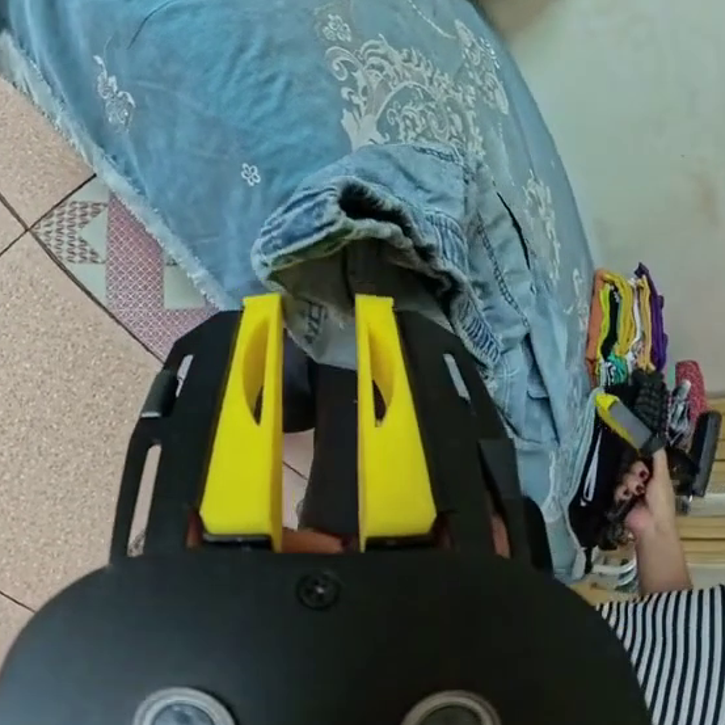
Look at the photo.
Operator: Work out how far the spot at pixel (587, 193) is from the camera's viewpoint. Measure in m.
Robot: approx. 1.079 m
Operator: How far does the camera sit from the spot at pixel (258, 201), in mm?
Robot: approx. 332 mm
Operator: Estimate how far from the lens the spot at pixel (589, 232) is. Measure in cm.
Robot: approx. 119.7 cm
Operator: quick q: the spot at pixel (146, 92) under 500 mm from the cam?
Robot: yes
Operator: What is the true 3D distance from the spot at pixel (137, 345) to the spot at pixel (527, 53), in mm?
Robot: approx. 1320 mm
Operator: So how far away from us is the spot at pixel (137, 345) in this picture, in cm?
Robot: approx. 67.2 cm
